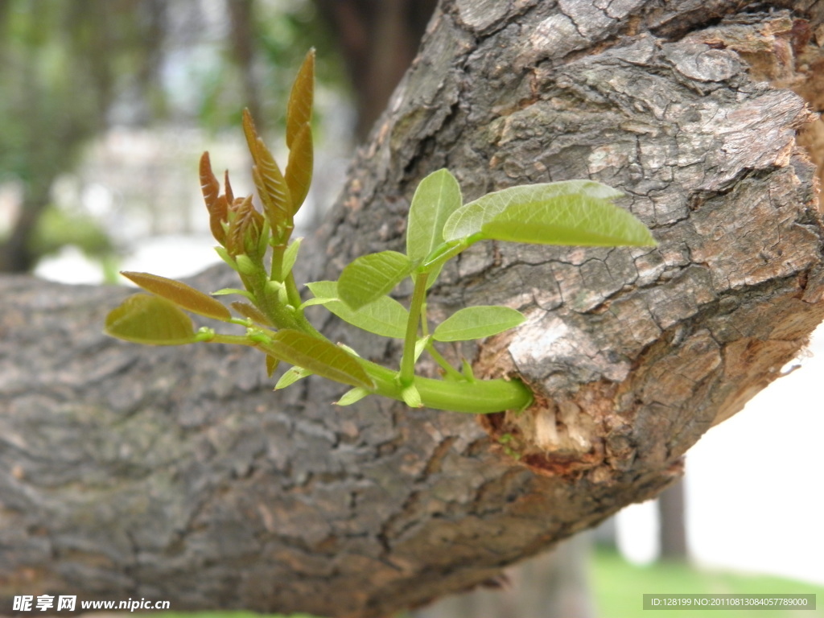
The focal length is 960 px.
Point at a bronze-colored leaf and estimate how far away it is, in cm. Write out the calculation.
Location: (180, 295)
Edge pixels: (121, 273), (231, 315)
Apparent size = sqrt((231 - 121)^2 + (315 - 273)^2) = 118 px
True size: about 2.7 cm
Depth = focal length * true size / apparent size = 960 * 2.7 / 118 = 22.0 cm
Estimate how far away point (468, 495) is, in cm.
32.8
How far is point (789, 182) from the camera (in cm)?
24.7
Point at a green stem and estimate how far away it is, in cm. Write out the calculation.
Location: (436, 388)
Edge pixels: (208, 341), (529, 403)
Apparent size = sqrt((529 - 208)^2 + (403 - 341)^2) = 327 px
True size: about 8.8 cm
Depth = focal length * true size / apparent size = 960 * 8.8 / 327 = 25.8 cm
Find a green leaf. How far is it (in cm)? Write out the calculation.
Location: (512, 197)
Edge pixels: (445, 224), (620, 192)
Apparent size = sqrt((620 - 445)^2 + (224 - 192)^2) = 178 px
True size: about 4.0 cm
Depth = focal length * true size / apparent size = 960 * 4.0 / 178 = 21.6 cm
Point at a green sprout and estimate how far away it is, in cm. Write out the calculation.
Location: (365, 273)
Edge pixels: (109, 315), (653, 245)
Apparent size = sqrt((653 - 109)^2 + (315 - 245)^2) = 548 px
True size: about 12.4 cm
Depth = focal length * true size / apparent size = 960 * 12.4 / 548 = 21.7 cm
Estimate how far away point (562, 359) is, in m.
0.273
